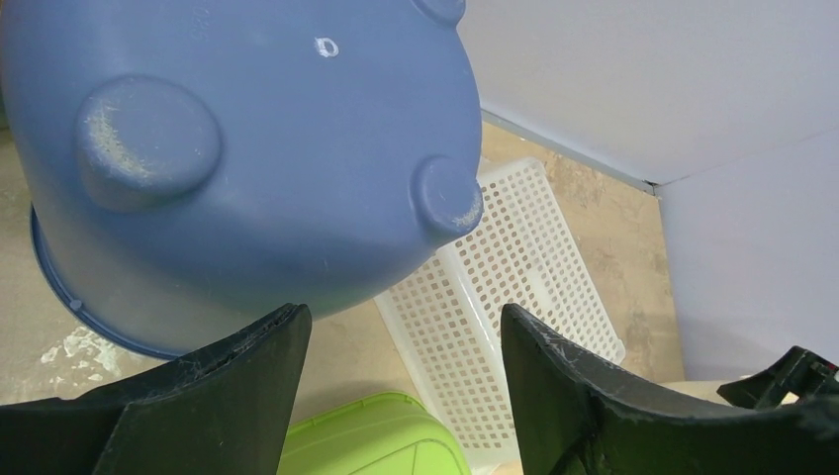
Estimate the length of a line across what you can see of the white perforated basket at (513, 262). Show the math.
True size: about 24.0 cm
Edges: (402, 358), (587, 275)
Apparent size = sqrt((587 - 402)^2 + (358 - 275)^2) = 203 px
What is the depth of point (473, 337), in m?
0.411
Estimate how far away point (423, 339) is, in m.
0.450
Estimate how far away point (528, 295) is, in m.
0.450
